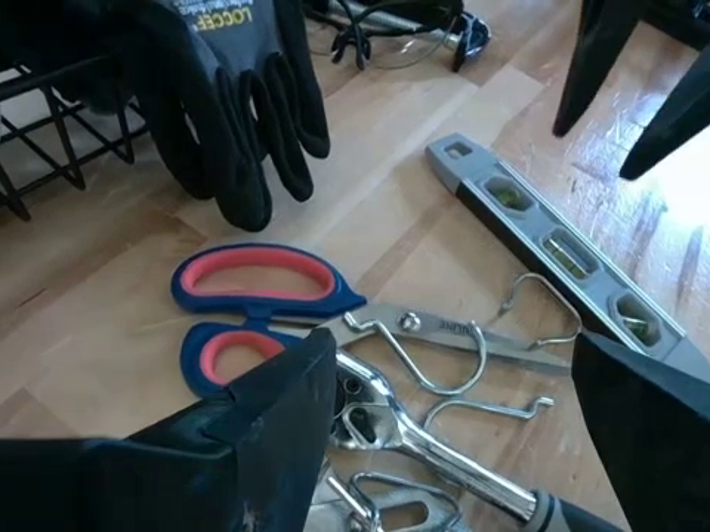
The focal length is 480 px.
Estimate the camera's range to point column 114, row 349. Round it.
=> Approx. 9 in
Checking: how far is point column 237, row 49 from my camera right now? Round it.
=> Approx. 9 in
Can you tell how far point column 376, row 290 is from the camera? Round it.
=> Approx. 10 in
